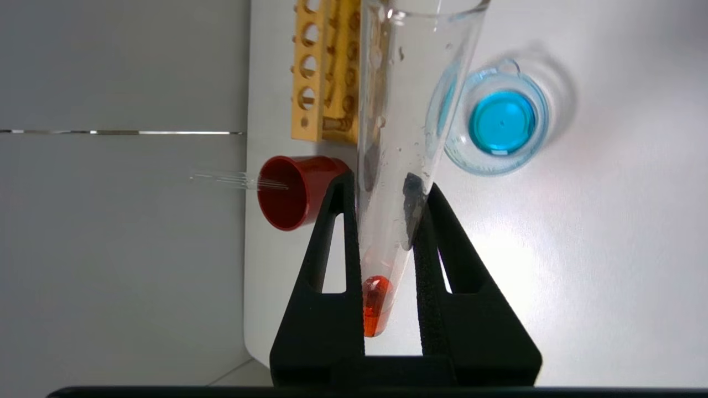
Let me check the distance from the surface at (533, 263) to the surface at (232, 276).
A: 12 inches
B: 38 inches
C: 18 inches
D: 26 inches
C
Which sits further from the lens, the surface at (516, 295) or the surface at (232, 276)?
A: the surface at (232, 276)
B: the surface at (516, 295)
A
the surface at (533, 263) vs the surface at (329, 164), which is further away
A: the surface at (329, 164)
B: the surface at (533, 263)
A
Are the camera and the surface at (227, 108) separated by more than 40 inches?
A: Yes
B: No
B
Please compute the straight-line distance between the surface at (329, 164) and the surface at (516, 295).
A: 98 inches
B: 20 inches
C: 45 inches
D: 9 inches
D
Is it the surface at (246, 121) or the surface at (121, 72) that's closer to the camera?
A: the surface at (121, 72)
B: the surface at (246, 121)
A
The surface at (121, 72) to the surface at (246, 121), how far?
A: 7 inches
B: 13 inches
A
